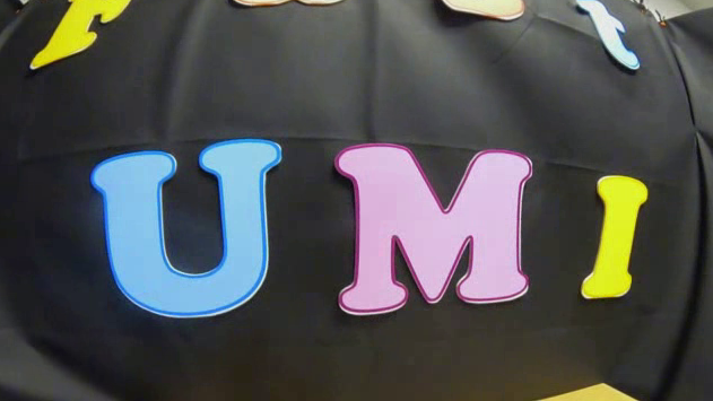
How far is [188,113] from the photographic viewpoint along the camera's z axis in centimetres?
56.7

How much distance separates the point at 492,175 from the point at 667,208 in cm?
54.1

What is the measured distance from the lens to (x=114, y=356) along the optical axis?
0.538 meters

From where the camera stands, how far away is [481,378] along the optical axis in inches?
24.38

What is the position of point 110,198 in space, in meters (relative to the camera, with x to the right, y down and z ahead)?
(-0.427, -0.030, 0.528)

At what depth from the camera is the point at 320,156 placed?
0.591 metres

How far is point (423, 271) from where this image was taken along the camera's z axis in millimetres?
595

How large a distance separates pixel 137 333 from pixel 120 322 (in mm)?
42

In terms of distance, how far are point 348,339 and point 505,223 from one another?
1.215 feet

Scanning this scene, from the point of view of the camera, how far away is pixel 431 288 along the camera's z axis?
1.958 feet

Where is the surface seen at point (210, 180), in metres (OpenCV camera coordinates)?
(-0.238, -0.046, 0.563)

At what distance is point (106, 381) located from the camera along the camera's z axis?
0.539 meters

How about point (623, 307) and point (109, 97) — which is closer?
point (109, 97)

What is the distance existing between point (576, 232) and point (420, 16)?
593 mm

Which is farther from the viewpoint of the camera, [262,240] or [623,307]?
[623,307]

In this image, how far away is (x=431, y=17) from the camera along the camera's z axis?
65.7cm

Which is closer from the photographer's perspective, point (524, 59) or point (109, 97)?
point (109, 97)
